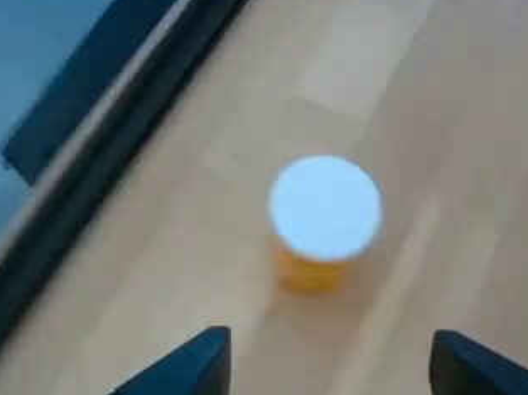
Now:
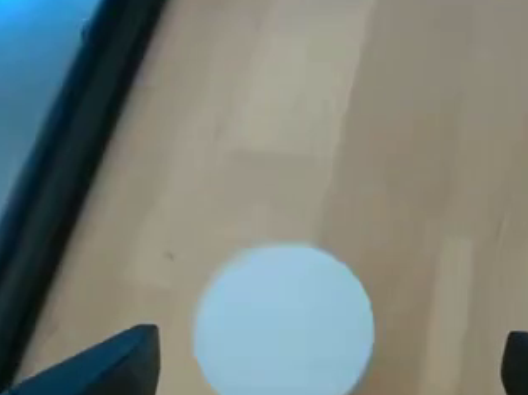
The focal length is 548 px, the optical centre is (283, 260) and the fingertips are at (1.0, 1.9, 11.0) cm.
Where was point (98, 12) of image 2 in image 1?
out of view
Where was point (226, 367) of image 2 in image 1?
[290, 219]
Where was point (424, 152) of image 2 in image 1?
[429, 136]
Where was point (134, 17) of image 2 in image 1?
out of view
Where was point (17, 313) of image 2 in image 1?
[114, 167]
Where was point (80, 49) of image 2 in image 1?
out of view
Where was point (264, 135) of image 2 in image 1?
[319, 92]
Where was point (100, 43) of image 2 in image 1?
out of view
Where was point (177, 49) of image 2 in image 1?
[267, 14]
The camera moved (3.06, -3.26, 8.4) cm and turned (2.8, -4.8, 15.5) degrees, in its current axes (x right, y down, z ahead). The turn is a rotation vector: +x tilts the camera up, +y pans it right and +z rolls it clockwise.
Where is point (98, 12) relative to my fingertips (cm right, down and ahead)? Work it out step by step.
Match in image 1: out of view, so can't triangulate
Estimated depth ≈ 25.0 cm
Right of the camera = (x - centre x) × depth / focal length = (98 - 283) × 25.0 / 548 = -8.4 cm
Down from the camera = (y - centre y) × depth / focal length = (12 - 260) × 25.0 / 548 = -11.3 cm
From the fingertips = (right, down, depth) - fingertips = (-8.4, -11.3, 25.0) - (1.0, 1.9, 11.0) = (-9.4, -13.2, 14.0) cm
Between the fingers? no
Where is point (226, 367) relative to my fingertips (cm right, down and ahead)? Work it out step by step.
Match in image 1: (290, 219)
Lens distortion: small
Corrected for the turn = (290, 219) rotated by (-2.8, 4.8, -15.5) degrees = (328, 239)
Disparity in y = 239 - 367 = -128 px
Pixels from centre = 239 - 260 = -21 px
Depth = (focal length × move down - pixels from centre × move ahead) / disparity = (548 × (-3.26) - (-21) × 8.4) / (-128) = (-1786.48 - (-176.4)) / (-128) = -1610.08 / (-128) = 12.6 cm
Right of the camera = (x - centre x) × depth / focal length = (226 - 283) × 12.6 / 548 = -1.3 cm
Down from the camera = (y - centre y) × depth / focal length = (367 - 260) × 12.6 / 548 = 2.5 cm
From the fingertips = (right, down, depth) - fingertips = (-1.3, 2.5, 12.6) - (1.0, 1.9, 11.0) = (-2.3, 0.6, 1.6) cm
Between the fingers? maybe
